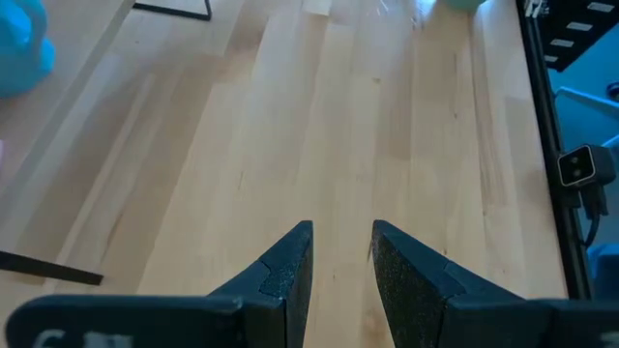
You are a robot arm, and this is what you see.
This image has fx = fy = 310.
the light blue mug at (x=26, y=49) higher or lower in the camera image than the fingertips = higher
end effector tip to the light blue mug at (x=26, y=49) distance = 11 inches
